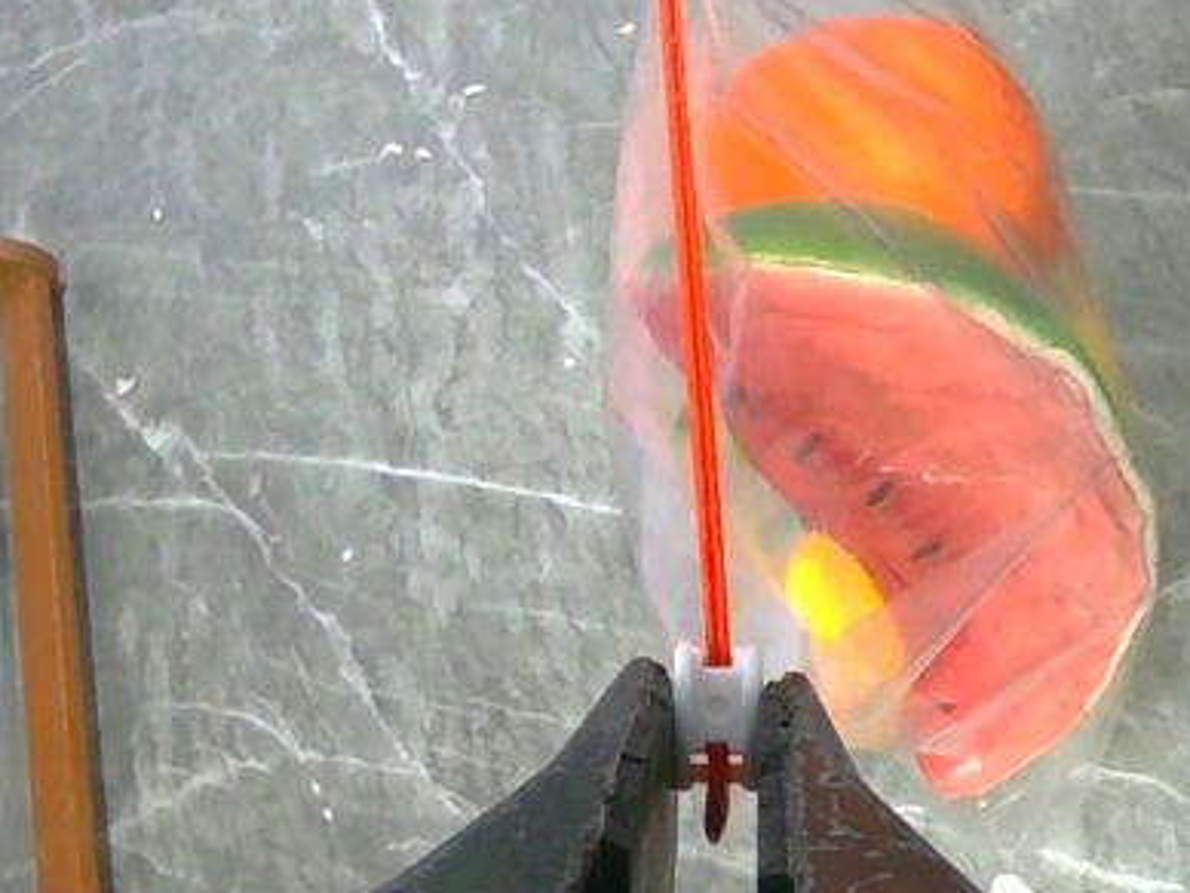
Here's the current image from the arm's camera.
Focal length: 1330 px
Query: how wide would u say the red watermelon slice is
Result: about 58 mm
